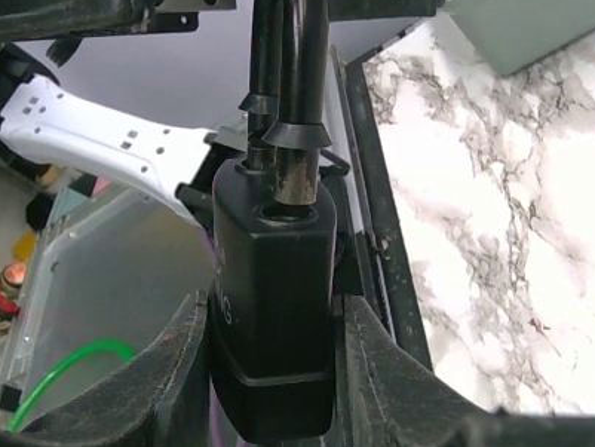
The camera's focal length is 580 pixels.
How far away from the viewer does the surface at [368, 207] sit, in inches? 20.5 in.
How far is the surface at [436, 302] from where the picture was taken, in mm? 421 mm.
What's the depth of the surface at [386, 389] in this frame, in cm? 8.4 cm.
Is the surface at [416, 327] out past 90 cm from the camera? No.
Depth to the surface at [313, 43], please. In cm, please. 10.0 cm.
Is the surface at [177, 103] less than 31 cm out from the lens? No.
